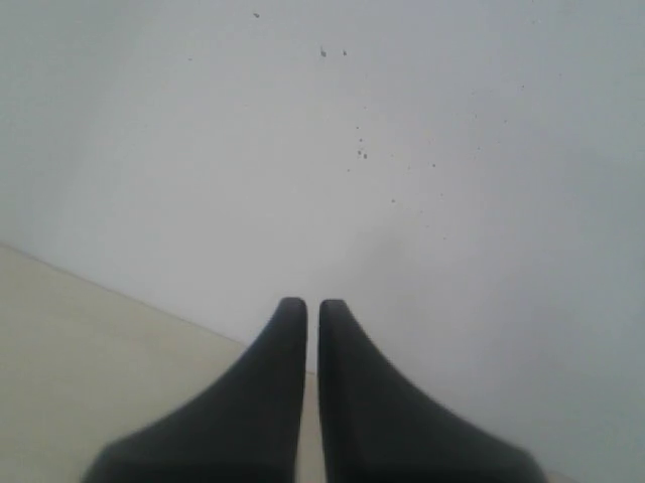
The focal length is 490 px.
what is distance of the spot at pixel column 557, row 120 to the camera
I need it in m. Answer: 0.561 meters
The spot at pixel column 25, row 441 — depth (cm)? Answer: 34.5 centimeters
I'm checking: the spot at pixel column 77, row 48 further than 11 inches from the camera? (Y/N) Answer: Y
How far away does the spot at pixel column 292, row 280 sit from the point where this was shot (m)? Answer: 0.584 meters
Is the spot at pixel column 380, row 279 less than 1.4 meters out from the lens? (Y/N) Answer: Y
